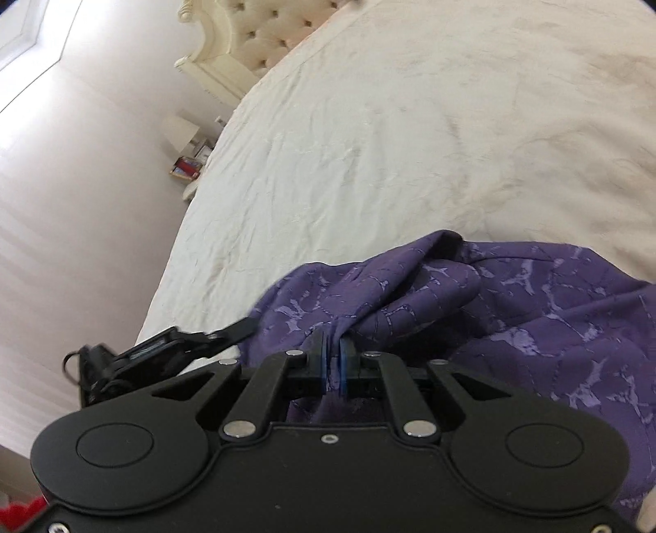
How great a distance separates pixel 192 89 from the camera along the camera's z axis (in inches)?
55.62

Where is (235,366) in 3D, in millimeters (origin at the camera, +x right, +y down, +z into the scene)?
(-29, 30, 89)

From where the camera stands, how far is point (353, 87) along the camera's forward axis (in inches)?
22.55

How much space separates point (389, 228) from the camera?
0.311 m

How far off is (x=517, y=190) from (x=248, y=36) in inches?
58.12

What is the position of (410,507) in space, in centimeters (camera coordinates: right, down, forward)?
(1.3, 3.8, 3.7)

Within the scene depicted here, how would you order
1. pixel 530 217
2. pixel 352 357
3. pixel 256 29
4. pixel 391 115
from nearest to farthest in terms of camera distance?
pixel 352 357, pixel 530 217, pixel 391 115, pixel 256 29

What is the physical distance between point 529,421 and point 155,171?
2.002m

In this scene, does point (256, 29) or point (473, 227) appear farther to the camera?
point (256, 29)

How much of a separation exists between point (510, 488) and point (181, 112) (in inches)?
81.02

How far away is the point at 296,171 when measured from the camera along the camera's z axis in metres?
0.546

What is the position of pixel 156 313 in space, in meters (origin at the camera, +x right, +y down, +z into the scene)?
(-0.474, 0.116, 0.733)

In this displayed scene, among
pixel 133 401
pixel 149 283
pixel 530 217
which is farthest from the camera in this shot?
pixel 149 283

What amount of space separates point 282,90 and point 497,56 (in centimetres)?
83.8

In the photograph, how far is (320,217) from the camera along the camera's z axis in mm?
416

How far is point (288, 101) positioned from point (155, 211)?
3.749 ft

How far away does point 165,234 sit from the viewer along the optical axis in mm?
1582

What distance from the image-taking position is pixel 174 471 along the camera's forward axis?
0.134 ft

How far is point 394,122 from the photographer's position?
0.403 metres

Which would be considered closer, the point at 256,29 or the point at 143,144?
the point at 256,29

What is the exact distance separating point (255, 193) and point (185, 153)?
4.366ft

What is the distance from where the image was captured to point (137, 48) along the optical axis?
112.8 centimetres

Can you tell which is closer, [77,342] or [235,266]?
[235,266]
